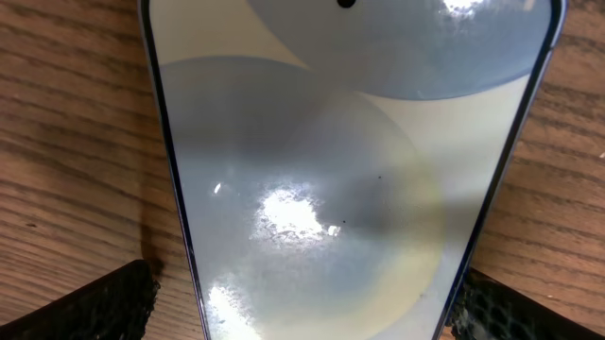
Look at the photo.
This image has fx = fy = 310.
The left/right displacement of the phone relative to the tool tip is 0.4 inches right.
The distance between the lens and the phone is 2.5 inches.
